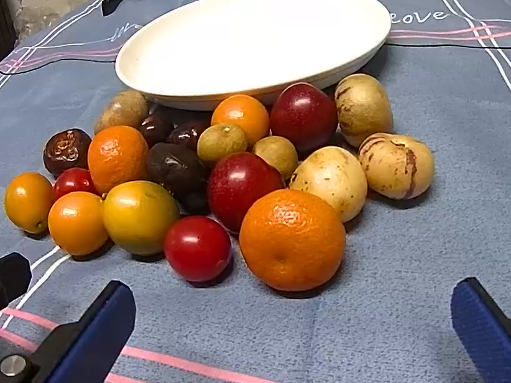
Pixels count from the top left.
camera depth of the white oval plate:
36.7 cm.
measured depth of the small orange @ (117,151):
20.4 cm.
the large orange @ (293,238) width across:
4.3 cm.
